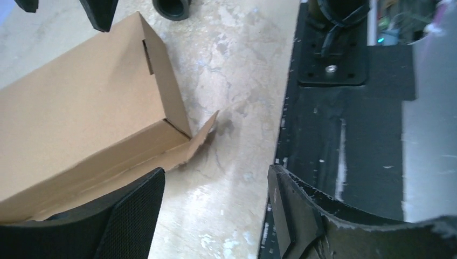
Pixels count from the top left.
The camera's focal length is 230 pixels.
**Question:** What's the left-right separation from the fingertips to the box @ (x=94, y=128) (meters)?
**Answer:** For the box @ (x=94, y=128): 0.139m left.

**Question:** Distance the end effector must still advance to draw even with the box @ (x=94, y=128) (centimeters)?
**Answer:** The box @ (x=94, y=128): 8.6cm.

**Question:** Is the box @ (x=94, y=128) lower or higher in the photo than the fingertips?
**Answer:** The box @ (x=94, y=128) is higher in the photo.

